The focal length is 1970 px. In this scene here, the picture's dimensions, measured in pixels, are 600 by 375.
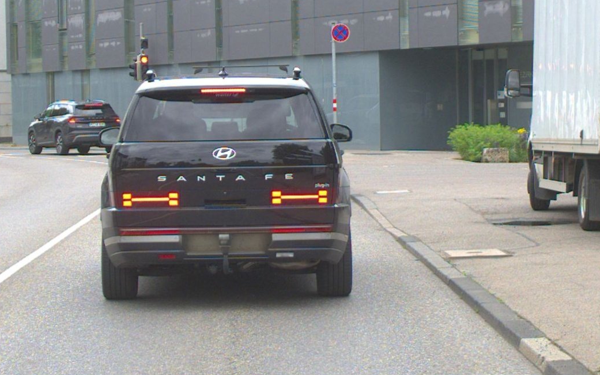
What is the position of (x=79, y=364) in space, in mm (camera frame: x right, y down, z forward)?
(-1289, 1032, 11533)

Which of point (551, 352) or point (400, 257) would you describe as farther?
point (400, 257)

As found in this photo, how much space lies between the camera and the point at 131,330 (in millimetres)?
13271

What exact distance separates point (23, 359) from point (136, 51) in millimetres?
60473

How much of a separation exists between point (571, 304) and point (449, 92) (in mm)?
41893

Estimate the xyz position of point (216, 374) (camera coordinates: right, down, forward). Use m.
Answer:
(-0.47, 1.05, 11.16)

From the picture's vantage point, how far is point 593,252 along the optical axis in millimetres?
17744

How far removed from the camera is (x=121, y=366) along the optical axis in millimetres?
11487

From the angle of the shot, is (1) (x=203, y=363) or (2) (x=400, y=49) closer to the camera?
(1) (x=203, y=363)

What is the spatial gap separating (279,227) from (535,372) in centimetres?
300

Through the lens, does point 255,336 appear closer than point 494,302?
Yes

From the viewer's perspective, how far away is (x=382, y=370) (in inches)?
442

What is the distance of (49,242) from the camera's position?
21557 mm

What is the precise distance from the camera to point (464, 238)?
20.2 m

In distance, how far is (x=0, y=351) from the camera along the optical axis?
39.5 feet

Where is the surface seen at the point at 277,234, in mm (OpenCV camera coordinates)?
(-156, 325, 13688)

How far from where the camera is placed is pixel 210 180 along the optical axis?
539 inches

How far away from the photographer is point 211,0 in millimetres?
65581

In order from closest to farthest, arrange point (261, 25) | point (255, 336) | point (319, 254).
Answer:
1. point (255, 336)
2. point (319, 254)
3. point (261, 25)

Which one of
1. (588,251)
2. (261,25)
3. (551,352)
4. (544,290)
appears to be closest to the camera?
(551,352)

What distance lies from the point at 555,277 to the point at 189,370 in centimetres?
524

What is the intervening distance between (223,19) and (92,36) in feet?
39.6

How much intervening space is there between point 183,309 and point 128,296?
0.43 metres
